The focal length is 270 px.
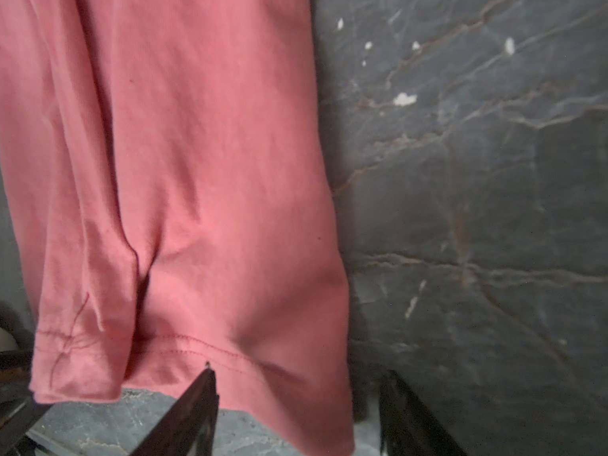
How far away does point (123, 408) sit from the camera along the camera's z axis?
0.17 meters

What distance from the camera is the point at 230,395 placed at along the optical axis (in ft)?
0.36

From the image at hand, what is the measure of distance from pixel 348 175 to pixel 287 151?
0.074 ft

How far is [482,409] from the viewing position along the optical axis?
0.08m

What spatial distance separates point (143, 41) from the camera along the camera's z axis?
0.10 meters

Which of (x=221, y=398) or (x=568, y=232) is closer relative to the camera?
(x=568, y=232)

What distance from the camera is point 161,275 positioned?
4.49 inches

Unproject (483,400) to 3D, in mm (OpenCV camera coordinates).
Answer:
(56, 50, 84)

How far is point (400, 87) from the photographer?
82 mm

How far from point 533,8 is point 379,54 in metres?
0.04

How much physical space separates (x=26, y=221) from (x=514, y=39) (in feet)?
0.83

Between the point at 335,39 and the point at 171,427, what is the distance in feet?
0.37

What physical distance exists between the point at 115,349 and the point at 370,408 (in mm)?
103

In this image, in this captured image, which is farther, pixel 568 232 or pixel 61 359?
pixel 61 359

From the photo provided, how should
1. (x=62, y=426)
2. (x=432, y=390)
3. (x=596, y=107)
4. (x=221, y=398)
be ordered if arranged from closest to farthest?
(x=596, y=107) → (x=432, y=390) → (x=221, y=398) → (x=62, y=426)

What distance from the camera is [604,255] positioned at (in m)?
0.07

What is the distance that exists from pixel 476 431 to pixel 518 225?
0.204 ft

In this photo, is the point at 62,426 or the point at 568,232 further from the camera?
the point at 62,426

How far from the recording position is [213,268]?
10.3 cm

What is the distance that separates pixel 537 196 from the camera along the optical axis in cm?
7.3

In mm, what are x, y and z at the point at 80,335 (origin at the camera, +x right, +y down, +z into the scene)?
(-93, 41, 109)

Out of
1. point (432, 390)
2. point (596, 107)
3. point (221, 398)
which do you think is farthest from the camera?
point (221, 398)

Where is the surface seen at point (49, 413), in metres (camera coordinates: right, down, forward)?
(-0.217, 0.149, 0.225)
